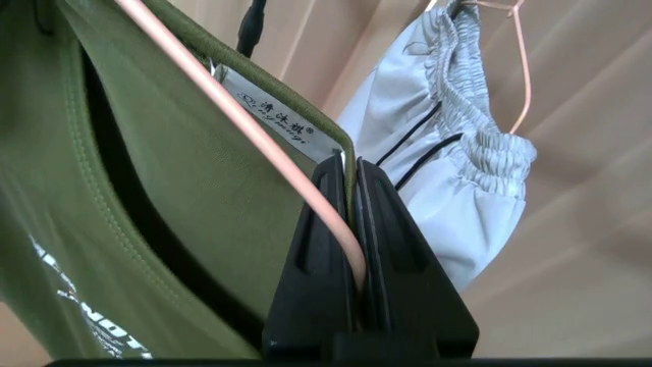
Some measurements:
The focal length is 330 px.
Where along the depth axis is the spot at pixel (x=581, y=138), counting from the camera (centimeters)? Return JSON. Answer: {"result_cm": 51.3}
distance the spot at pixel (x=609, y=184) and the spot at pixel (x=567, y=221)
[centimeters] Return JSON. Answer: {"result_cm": 8.8}
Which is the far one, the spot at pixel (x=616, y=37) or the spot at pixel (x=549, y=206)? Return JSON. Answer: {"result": "spot at pixel (x=549, y=206)"}
